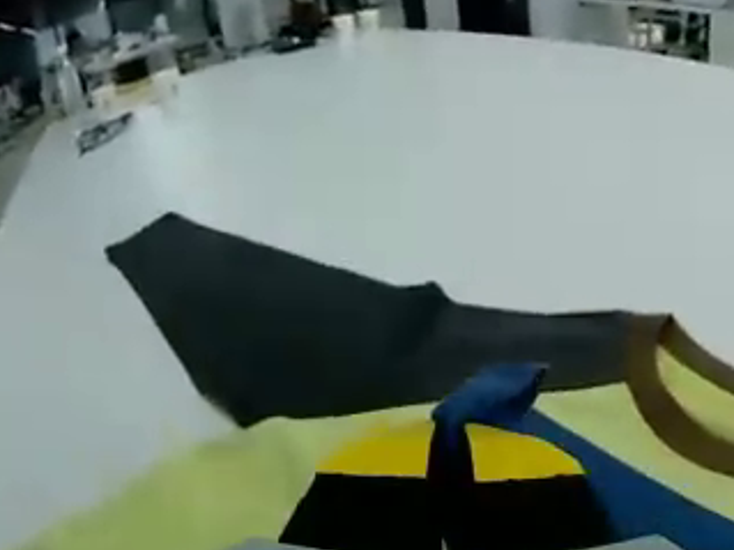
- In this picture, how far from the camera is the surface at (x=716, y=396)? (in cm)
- 18.6 centimetres
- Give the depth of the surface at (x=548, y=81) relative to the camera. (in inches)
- 26.8 inches
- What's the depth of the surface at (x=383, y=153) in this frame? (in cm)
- 52.7 centimetres
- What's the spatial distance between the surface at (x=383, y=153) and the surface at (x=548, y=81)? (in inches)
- 13.7 inches
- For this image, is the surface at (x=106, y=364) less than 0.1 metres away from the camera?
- No
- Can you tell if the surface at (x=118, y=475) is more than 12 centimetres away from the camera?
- Yes
